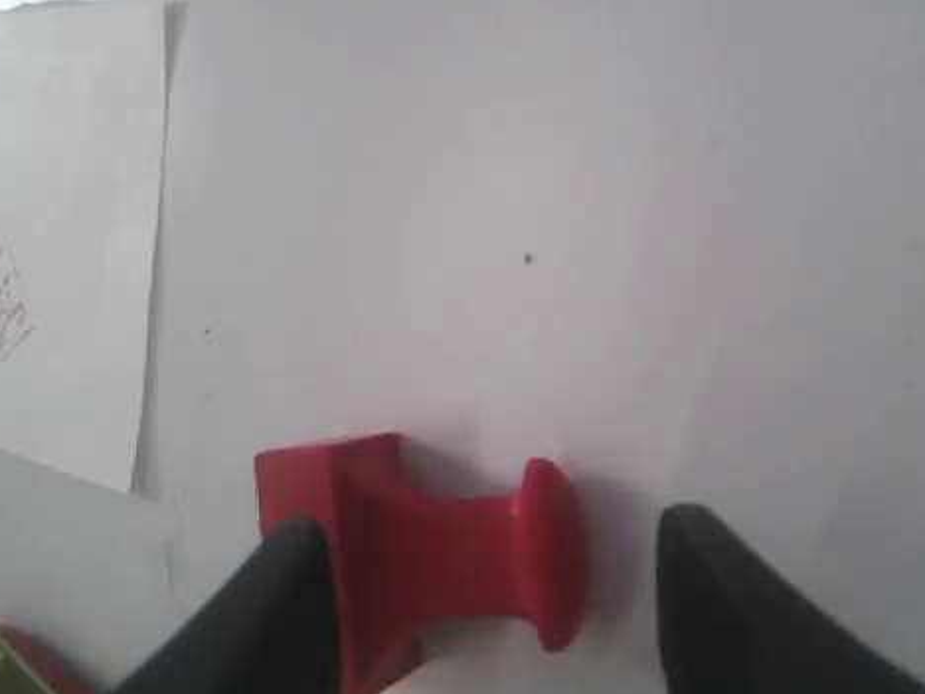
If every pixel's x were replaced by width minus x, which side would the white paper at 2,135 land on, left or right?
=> Right.
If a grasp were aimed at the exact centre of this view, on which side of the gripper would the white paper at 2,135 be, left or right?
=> Left.
